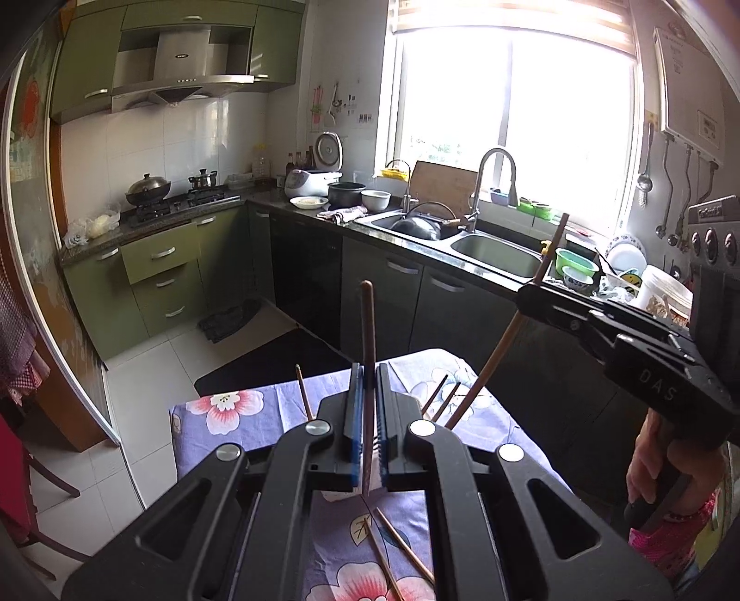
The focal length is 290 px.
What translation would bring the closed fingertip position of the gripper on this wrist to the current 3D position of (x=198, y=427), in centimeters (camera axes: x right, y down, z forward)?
(-30.5, 19.1, 28.2)

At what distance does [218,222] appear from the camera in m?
1.522

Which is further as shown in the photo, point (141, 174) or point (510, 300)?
point (141, 174)

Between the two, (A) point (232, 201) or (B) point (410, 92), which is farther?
(A) point (232, 201)

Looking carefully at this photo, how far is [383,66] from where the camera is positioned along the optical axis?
4.094 ft

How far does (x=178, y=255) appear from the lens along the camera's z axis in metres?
1.320

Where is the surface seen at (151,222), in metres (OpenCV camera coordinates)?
(-1.227, -0.460, 1.224)

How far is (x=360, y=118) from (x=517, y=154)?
97.0 cm

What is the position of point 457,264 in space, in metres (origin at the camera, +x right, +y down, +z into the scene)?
(0.293, -0.126, 0.893)

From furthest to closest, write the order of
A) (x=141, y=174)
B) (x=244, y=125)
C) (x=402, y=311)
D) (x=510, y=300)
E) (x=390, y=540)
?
(x=244, y=125), (x=141, y=174), (x=402, y=311), (x=510, y=300), (x=390, y=540)

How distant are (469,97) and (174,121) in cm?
194.6

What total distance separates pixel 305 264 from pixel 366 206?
0.429 meters

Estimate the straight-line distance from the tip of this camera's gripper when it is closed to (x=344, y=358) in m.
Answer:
1.499

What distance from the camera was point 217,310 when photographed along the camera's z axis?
1.808 m

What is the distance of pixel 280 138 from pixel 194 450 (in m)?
2.216

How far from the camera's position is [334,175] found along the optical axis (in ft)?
5.098

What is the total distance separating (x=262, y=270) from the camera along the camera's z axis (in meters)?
1.808

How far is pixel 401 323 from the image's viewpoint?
1147 mm

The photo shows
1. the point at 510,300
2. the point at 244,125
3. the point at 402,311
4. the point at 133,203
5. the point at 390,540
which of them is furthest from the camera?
the point at 244,125

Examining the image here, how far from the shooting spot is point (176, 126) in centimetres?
139.8

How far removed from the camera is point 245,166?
201.5 centimetres

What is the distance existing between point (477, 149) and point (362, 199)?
0.684 metres

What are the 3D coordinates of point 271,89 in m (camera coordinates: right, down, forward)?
(-0.770, -1.704, 1.706)

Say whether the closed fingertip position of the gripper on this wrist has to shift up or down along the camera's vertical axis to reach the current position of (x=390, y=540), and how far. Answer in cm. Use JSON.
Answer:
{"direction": "down", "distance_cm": 29.3}

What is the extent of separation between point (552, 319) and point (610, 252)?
47.39 inches

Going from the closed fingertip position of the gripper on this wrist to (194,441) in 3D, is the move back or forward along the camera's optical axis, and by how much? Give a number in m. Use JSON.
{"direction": "forward", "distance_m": 0.256}
